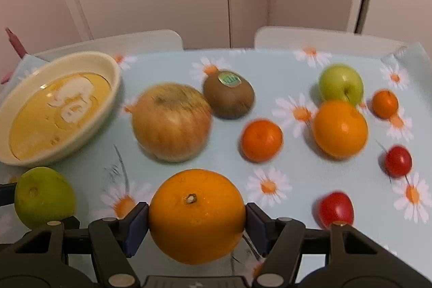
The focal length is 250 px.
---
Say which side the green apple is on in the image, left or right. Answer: Left
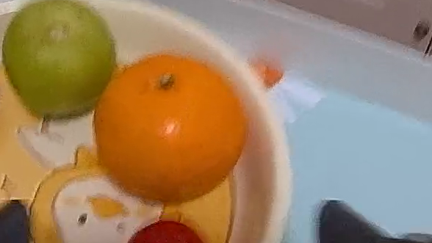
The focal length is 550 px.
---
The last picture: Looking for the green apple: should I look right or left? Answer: Left
